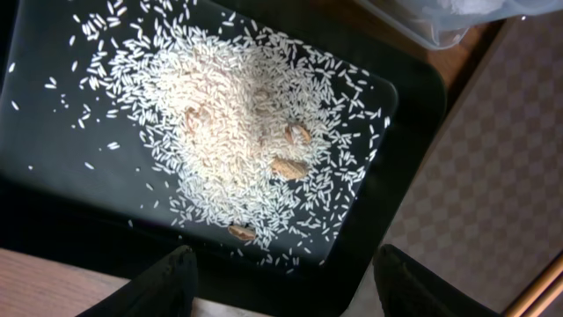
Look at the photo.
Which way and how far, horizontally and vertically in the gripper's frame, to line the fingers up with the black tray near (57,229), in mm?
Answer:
145 mm to the left and 49 mm down
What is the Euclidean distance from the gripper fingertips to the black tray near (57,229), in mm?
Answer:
169 mm
